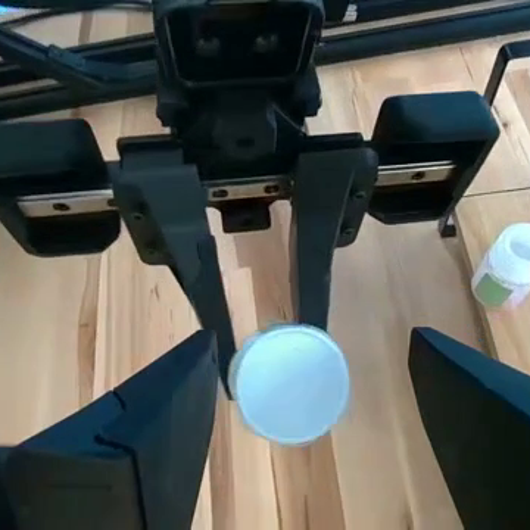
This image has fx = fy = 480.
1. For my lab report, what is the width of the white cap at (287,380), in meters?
Close to 0.029 meters.
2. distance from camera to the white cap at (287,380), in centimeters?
Depth: 12.0 centimeters.
